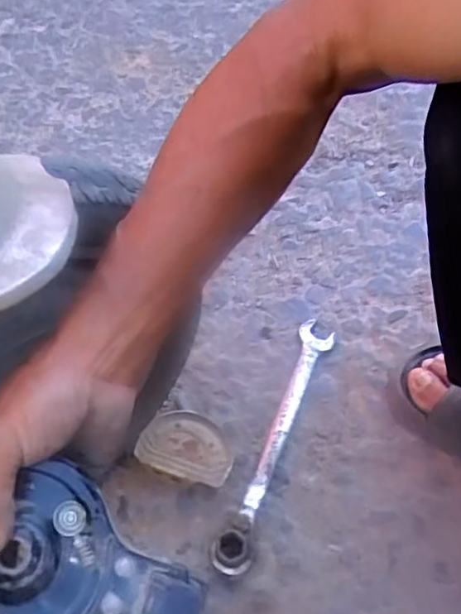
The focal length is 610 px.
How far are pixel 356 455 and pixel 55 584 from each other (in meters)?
0.352

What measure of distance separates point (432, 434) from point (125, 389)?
0.354 metres

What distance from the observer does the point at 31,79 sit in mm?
927

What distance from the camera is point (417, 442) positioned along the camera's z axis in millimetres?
625

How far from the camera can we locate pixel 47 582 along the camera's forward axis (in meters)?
0.338

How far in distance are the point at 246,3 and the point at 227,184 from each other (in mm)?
789

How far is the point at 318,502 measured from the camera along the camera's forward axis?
58.9cm

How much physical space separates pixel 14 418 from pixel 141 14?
0.889 m

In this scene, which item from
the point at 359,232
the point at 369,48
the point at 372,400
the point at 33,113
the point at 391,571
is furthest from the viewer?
the point at 33,113

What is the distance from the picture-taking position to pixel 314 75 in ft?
1.095

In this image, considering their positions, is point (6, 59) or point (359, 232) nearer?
point (359, 232)

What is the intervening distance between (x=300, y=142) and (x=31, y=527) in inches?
10.62

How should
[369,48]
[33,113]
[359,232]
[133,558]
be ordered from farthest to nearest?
[33,113] > [359,232] > [133,558] > [369,48]

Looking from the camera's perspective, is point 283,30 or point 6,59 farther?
point 6,59

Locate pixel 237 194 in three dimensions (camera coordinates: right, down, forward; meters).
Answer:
(0.005, -0.068, 0.365)

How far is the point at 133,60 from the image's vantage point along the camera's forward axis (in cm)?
93.6

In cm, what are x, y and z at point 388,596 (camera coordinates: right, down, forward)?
(13.6, 24.9, 55.2)

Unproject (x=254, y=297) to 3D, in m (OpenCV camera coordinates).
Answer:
(0.028, -0.012, 0.718)

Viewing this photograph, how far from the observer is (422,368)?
61.9cm

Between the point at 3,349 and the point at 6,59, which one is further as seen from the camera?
the point at 6,59

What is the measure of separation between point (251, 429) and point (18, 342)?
306mm

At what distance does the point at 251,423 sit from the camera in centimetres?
63.9

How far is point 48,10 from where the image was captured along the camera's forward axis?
1.025 metres
